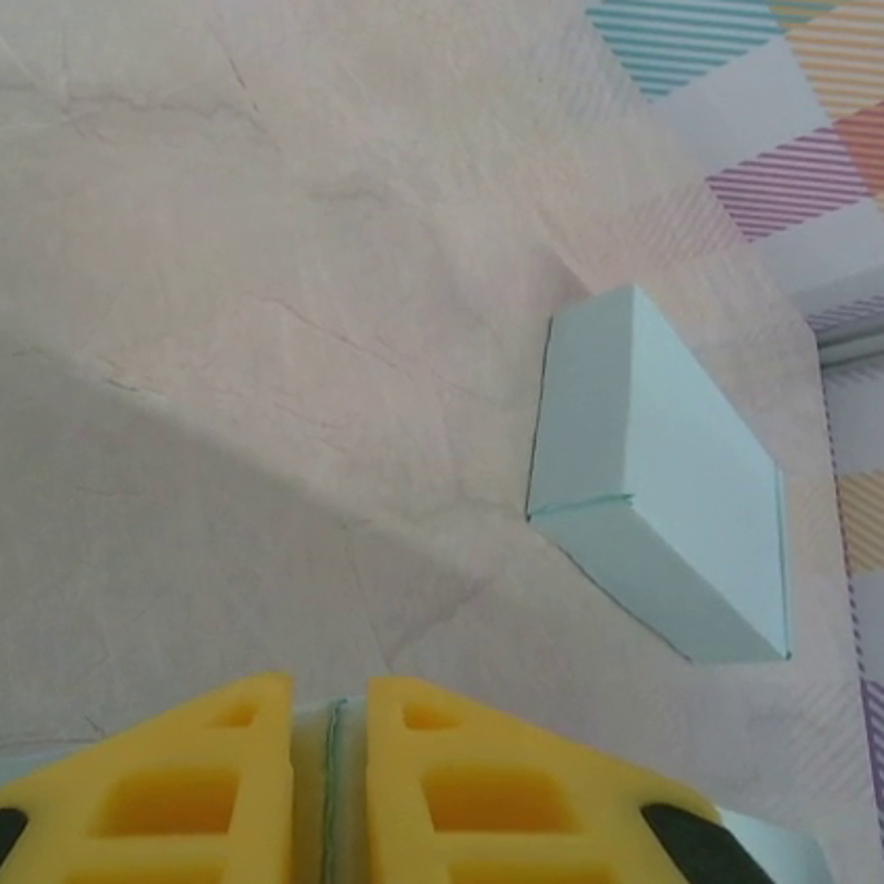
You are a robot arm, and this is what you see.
Operator: Do you know how wide the pale teal paper box at (656, 487) is in cm? Number only.
Robot: 16.9
Operator: So how far away from us is the pale teal paper box at (656, 487) in this picture in cm? Number only.
Robot: 30.5
